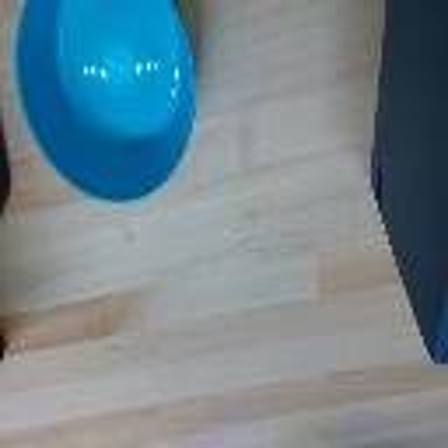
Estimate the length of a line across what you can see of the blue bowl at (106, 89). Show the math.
Physical span ≈ 12.0 cm
Opposite edges: (22, 101), (194, 101)
Span in the image = 194 − 22 = 172 px
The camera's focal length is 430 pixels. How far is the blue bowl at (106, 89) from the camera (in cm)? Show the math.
Depth = focal length × physical span ÷ span in the image = 430 × 12.0 ÷ 172 = 30.0 cm
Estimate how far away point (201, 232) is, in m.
0.381
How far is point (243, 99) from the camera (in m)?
0.336
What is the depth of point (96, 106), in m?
0.332
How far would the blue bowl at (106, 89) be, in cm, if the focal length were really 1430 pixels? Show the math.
Depth = focal length × physical span ÷ span in the image = 1430 × 12.0 ÷ 172 = 99.8 cm
